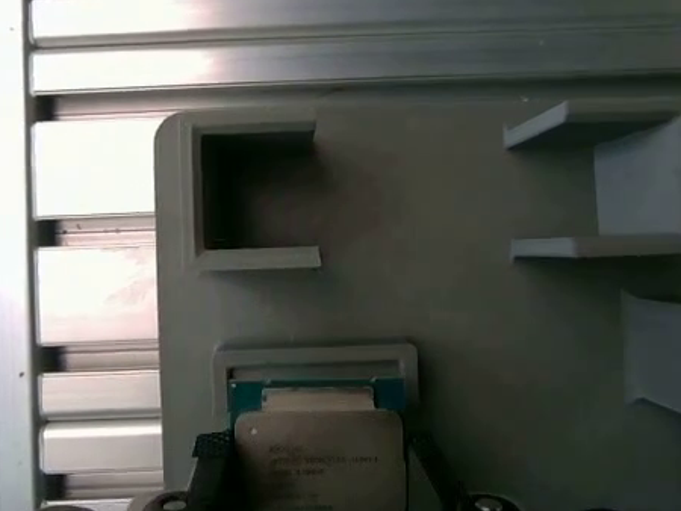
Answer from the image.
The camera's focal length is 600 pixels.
How far apart are point (x=77, y=118) and the cpu at (x=315, y=481) in real space, point to point, in centimeters? Leave out the unit. 13.1
How far away does the teal-lined nest at (x=315, y=357) sit from the point where this was shot, in centimeters? Leave out the unit. 17.1
Say the depth of the cpu at (x=315, y=481). (Unit: centimeters) Leave out the unit. 15.3
Say the depth of point (x=536, y=12). (Unit: centimeters) Leave out the unit. 19.5
